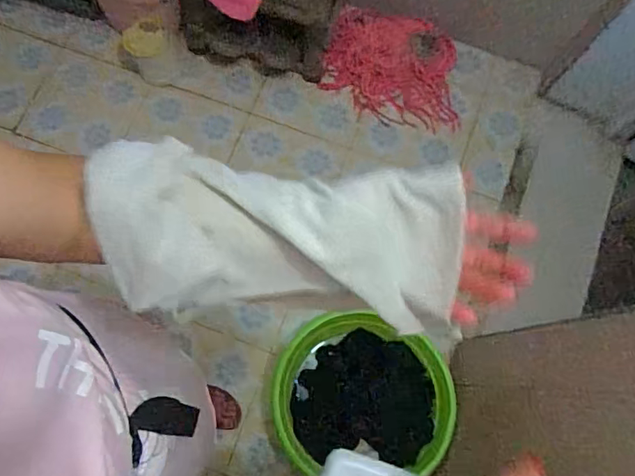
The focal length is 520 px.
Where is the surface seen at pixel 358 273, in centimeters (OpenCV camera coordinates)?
(2.7, 2.5, 35.8)

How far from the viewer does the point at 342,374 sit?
125.7 cm

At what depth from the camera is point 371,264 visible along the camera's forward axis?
35.6 cm

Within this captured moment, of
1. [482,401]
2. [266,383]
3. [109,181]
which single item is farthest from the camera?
[266,383]

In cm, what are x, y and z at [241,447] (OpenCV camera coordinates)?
(-18.3, 50.6, 124.1)

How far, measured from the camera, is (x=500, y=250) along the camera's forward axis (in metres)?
0.380

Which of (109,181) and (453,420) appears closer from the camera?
(109,181)

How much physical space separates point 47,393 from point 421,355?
41.37 inches

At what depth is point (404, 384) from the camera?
4.026 ft

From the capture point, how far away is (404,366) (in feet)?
4.055

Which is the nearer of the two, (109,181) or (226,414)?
(109,181)

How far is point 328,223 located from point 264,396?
100.8 cm

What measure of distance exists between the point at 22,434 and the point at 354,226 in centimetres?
23.2

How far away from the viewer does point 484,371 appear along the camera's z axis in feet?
3.888

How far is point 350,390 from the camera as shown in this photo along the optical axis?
1.248 m

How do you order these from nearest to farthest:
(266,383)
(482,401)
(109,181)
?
(109,181)
(482,401)
(266,383)

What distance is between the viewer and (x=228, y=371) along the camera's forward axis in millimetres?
1300

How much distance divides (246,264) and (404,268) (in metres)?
0.114

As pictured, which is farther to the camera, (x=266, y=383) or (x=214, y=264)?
(x=266, y=383)

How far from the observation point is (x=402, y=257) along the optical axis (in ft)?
1.157

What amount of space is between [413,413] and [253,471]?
0.402m

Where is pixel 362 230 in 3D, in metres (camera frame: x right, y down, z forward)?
(0.030, -0.005, 0.357)

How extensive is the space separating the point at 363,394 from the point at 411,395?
11.1 centimetres
